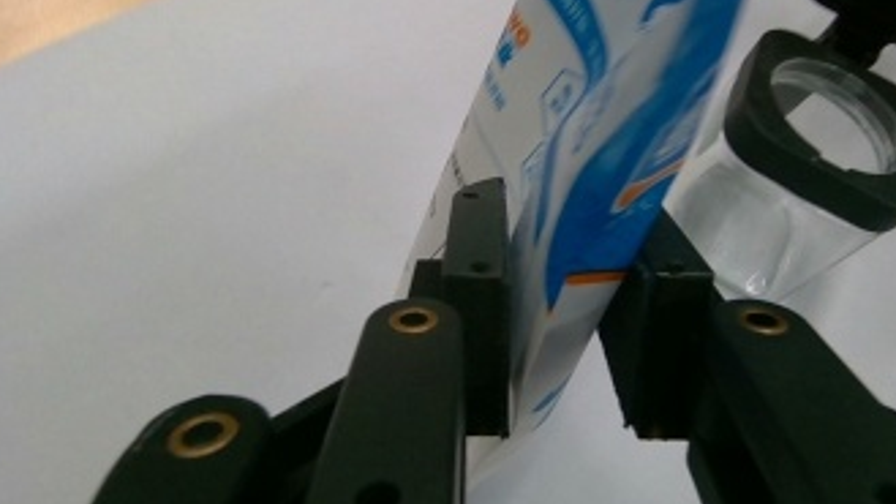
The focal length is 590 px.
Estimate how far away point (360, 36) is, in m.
0.296
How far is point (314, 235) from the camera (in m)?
0.229
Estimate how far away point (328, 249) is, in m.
0.228
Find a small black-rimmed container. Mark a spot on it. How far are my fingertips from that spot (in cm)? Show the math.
Where the fingertips would meet: pixel (543, 231), depth ≈ 11.2 cm
Small black-rimmed container: pixel (804, 181), depth ≈ 20.1 cm
Forward = object depth - fingertip depth = 20.1 - 11.2 = 8.9 cm
Right of the fingertips ≈ 9.7 cm
Down from the fingertips ≈ -1.6 cm
Total distance = √(forward² + right² + down²) = √(8.9² + 9.7² + (-1.6)²) = 13.3 cm
